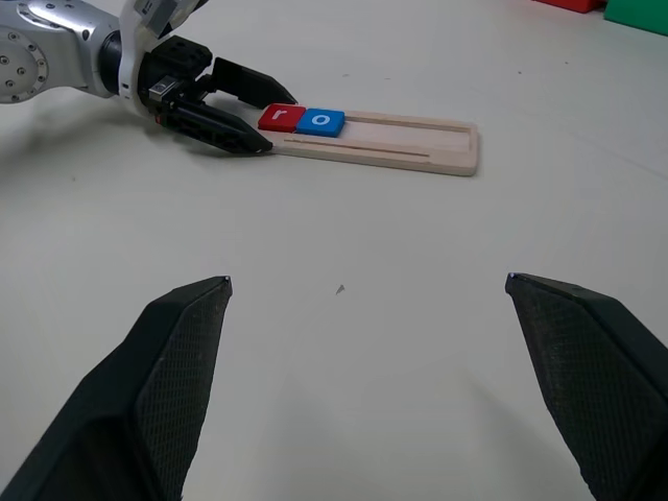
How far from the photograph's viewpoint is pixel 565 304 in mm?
80

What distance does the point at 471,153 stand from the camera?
270 millimetres

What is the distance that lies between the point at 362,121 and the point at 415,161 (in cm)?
6.5

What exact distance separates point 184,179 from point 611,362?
0.265m

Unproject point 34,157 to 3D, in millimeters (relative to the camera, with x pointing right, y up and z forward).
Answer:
(-221, 70, 307)

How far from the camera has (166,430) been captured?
0.065 meters

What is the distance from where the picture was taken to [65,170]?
294mm

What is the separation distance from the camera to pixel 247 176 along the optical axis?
10.93 inches

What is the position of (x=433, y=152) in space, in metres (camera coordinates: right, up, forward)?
(0.071, 0.065, 0.274)

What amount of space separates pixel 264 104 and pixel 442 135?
0.470 ft

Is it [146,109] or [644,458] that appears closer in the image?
[644,458]

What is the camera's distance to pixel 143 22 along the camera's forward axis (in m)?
0.260

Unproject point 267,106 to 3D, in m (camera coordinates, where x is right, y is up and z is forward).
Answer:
(-0.047, 0.111, 0.319)

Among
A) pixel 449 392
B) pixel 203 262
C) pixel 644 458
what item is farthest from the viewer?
pixel 203 262

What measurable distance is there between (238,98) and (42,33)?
0.134 meters

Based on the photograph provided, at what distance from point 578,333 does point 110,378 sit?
80mm

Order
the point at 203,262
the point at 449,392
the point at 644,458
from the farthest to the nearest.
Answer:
the point at 203,262 → the point at 449,392 → the point at 644,458

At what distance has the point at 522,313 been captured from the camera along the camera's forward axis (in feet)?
0.320

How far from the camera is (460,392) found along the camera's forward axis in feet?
0.507

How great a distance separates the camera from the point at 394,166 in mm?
276

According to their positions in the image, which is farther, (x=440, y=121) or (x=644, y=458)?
(x=440, y=121)

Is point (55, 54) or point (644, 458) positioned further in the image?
point (55, 54)
